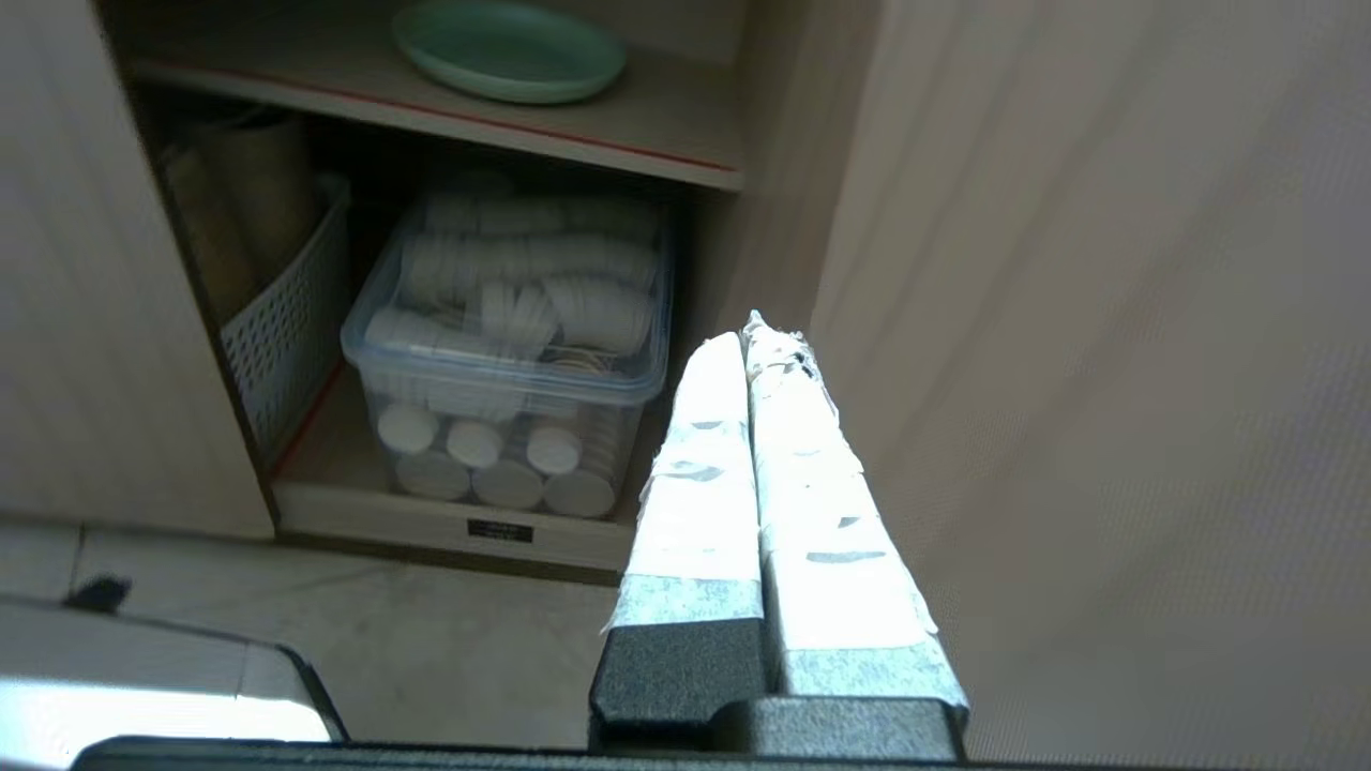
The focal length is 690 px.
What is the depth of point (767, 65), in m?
0.55
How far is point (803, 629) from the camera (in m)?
0.07
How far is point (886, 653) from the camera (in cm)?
7.2
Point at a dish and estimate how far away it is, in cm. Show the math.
Position in the image: (511, 49)
Opposite edges: (392, 33), (622, 71)
Span in pixels = sqrt((622 - 392)**2 + (71 - 33)**2) = 233 px
Real span ~ 19.5 cm
Depth = focal length * real span / span in pixels = 690 * 19.5 / 233 = 57.7 cm
